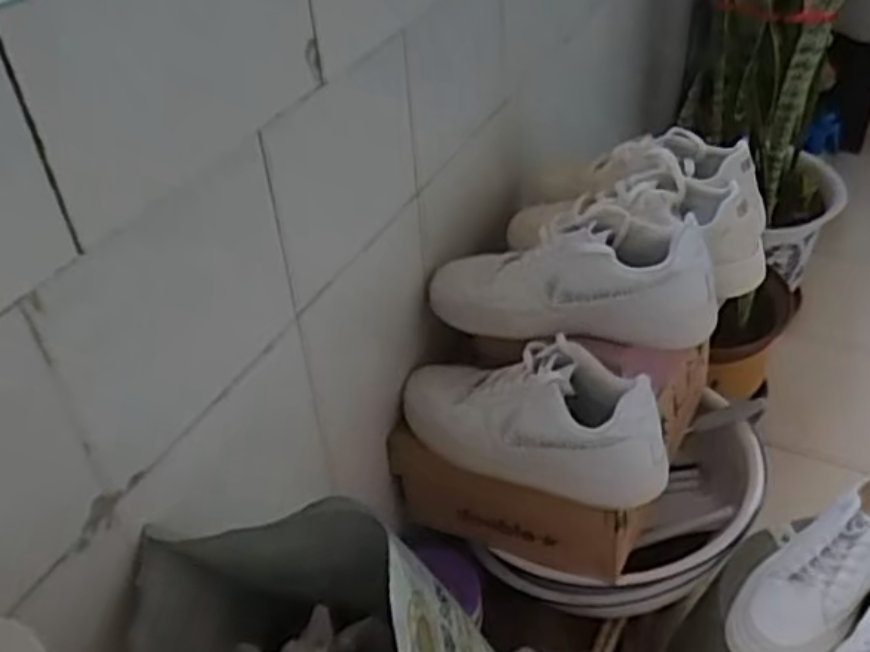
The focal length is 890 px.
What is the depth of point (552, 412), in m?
0.796
